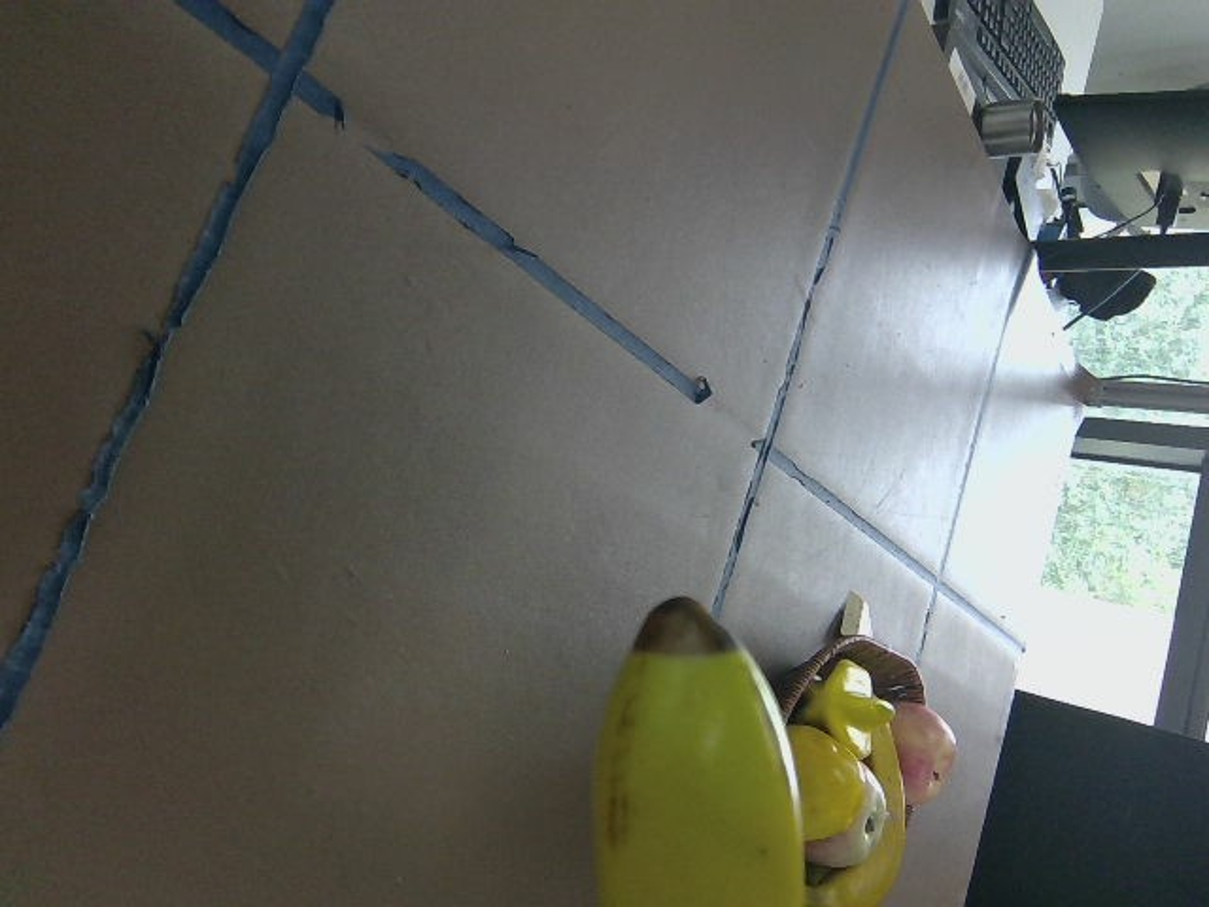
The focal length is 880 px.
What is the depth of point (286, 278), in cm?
32.9
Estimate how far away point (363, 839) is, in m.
0.389
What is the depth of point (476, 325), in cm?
40.2
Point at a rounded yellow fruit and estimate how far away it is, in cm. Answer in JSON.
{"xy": [828, 779], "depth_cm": 58.5}
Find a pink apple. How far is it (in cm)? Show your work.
Position in the image: (926, 741)
Edge pixels: (918, 704), (935, 793)
Apparent span = √((935 - 918)² + (793 - 704)²) = 91 px
Real span ≈ 7.2 cm
Depth = focal length · real span / apparent span = 880 · 7.2 / 91 = 69.6 cm
